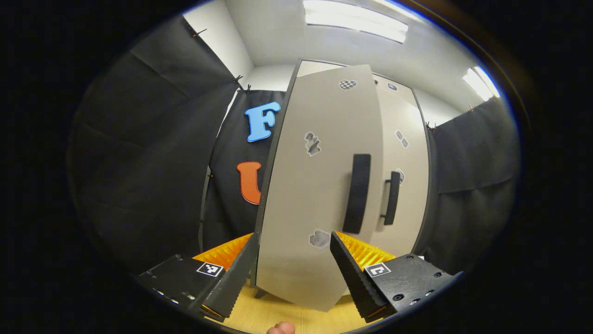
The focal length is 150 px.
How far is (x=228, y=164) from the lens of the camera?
952 mm

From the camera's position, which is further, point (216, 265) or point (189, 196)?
point (189, 196)

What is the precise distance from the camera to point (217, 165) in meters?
0.938

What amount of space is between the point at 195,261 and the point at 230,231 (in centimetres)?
96.0

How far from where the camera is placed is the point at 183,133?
25.03 inches

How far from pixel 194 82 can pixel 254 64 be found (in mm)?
2372

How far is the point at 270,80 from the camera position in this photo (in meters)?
2.089

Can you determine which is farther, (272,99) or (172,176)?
(272,99)

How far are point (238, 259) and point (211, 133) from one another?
1.032m

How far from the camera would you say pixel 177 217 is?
24.23 inches

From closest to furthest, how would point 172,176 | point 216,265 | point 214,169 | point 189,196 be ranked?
point 216,265
point 172,176
point 189,196
point 214,169

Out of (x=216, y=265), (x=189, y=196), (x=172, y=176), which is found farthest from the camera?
(x=189, y=196)

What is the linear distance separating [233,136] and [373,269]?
1134 millimetres

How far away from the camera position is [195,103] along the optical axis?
2.199ft

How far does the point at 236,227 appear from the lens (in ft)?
2.822

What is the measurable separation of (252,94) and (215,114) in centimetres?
45.0

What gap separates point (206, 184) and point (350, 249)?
1.053m

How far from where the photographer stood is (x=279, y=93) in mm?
1128

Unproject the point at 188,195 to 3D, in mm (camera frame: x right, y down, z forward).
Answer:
(-649, 181, 716)

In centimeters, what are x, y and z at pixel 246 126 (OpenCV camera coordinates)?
(-37.7, -37.7, 105.2)

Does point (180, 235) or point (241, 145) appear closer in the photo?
point (180, 235)

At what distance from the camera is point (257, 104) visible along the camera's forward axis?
1.104m

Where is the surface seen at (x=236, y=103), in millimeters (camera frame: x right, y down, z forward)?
(-508, -646, 1093)
